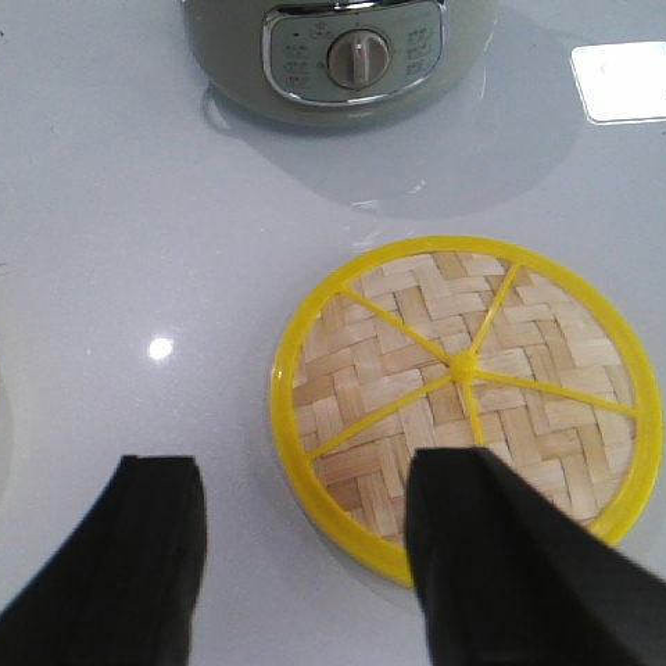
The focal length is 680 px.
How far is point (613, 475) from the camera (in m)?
0.361
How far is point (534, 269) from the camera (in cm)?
42.9
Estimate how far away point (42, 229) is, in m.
0.505
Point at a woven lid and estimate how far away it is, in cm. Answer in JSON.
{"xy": [440, 340], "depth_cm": 39.2}
